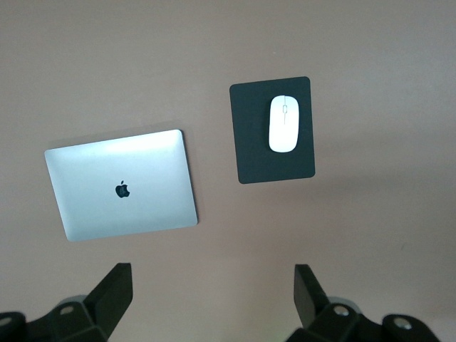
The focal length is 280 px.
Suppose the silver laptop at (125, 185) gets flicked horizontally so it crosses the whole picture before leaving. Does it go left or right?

Right.

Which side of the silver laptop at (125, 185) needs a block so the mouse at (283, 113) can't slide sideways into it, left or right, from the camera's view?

Right.

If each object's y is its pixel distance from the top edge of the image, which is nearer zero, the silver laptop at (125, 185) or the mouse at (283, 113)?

The mouse.

